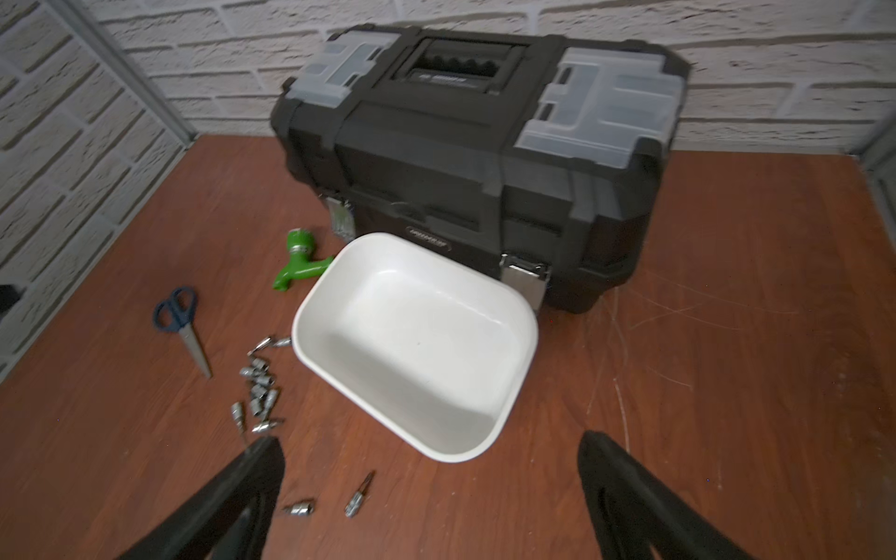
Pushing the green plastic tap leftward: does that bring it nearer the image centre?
no

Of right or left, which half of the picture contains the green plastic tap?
left

